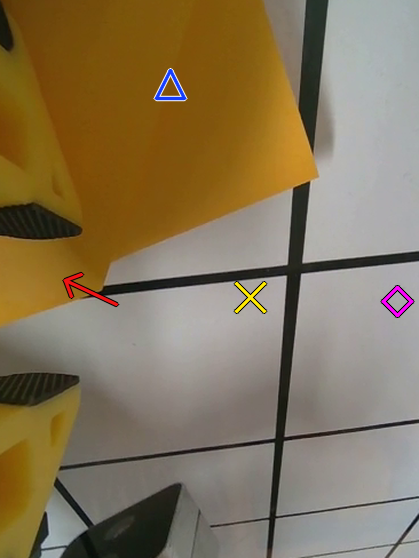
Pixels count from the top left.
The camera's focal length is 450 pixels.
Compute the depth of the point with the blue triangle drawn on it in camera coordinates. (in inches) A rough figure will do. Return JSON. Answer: {"estimate_in": 3}
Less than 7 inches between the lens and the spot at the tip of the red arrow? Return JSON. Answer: {"estimate": true}
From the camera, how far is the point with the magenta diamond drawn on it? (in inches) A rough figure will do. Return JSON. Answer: {"estimate_in": 5}
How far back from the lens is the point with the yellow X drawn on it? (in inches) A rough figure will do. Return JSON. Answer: {"estimate_in": 5}
